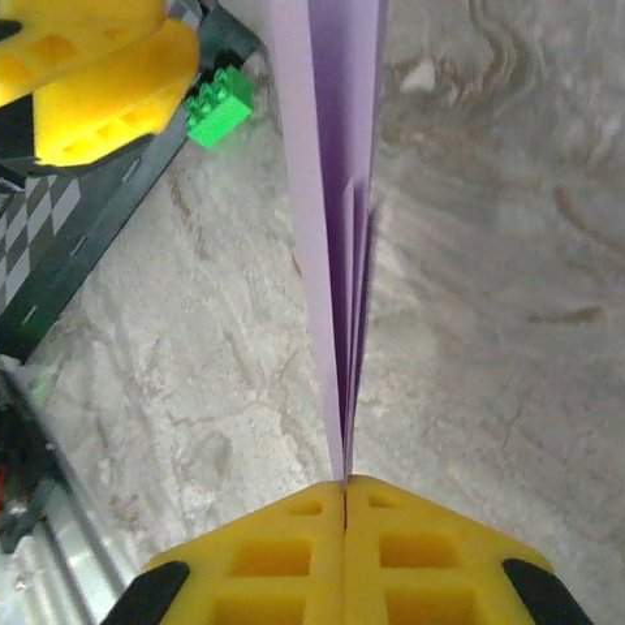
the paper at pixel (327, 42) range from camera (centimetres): 9.1
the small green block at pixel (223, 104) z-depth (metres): 0.340
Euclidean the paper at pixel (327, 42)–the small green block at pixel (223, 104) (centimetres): 27.6
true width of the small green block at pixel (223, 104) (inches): 1.4
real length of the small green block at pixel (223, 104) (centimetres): 5.6
